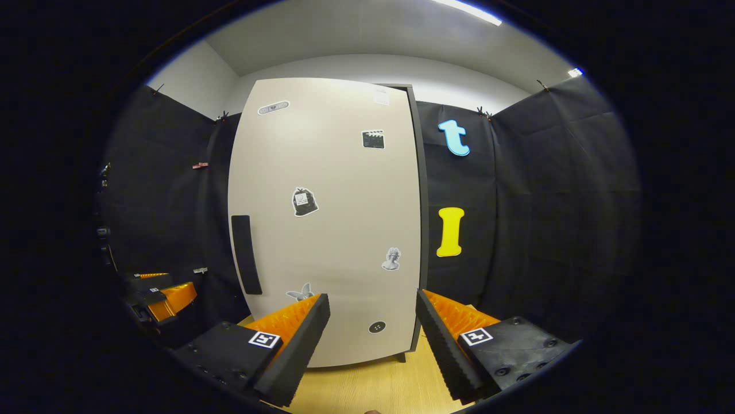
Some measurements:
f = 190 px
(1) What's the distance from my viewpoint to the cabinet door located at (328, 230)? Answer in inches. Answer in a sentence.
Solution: Seen from the camera, the cabinet door located at (328, 230) lies at a depth of 12.2 inches.
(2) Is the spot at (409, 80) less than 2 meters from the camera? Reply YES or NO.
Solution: YES
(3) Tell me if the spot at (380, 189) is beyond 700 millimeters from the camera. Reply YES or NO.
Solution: NO
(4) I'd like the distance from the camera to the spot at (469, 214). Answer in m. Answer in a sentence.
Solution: Along the camera's viewing axis, the spot at (469, 214) is 0.855 meters out.
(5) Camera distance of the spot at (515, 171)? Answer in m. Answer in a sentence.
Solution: In this image, the depth of the spot at (515, 171) is roughly 0.700 meters.
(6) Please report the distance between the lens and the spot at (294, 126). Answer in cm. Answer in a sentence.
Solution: Seen from the camera, the spot at (294, 126) lies at a depth of 28.2 centimeters.
